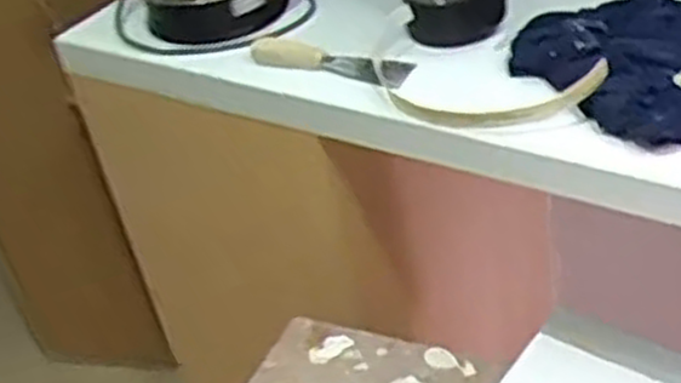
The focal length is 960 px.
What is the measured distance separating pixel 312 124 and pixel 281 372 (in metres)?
0.233

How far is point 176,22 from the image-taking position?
101.3 centimetres

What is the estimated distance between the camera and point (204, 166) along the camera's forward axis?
1.149 meters

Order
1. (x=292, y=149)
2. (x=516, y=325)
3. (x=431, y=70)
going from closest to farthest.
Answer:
1. (x=431, y=70)
2. (x=292, y=149)
3. (x=516, y=325)

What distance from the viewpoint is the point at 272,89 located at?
936 millimetres

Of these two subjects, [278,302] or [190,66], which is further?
[278,302]

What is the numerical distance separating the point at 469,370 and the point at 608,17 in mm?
346

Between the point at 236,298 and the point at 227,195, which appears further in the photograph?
the point at 236,298

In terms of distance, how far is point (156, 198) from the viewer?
119.5 cm

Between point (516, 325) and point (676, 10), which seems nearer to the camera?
point (676, 10)

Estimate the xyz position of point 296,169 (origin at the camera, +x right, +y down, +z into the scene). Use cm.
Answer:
(-5.4, -2.8, 117.5)

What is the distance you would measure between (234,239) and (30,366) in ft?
2.367

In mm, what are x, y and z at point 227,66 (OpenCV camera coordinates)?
(-115, -128, 982)

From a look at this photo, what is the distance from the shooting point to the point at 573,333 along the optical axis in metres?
0.834

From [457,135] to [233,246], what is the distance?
21.49 inches

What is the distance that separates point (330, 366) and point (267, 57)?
0.316 m

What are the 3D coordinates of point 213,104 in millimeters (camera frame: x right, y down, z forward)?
(-130, -90, 1001)

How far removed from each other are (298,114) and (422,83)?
0.401 feet

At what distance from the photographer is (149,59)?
101.7 cm

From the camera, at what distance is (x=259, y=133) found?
1103mm

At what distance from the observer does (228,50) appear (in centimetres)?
99.7

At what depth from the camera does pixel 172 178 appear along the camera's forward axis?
1163 mm

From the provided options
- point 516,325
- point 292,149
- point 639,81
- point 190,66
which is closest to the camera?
point 639,81
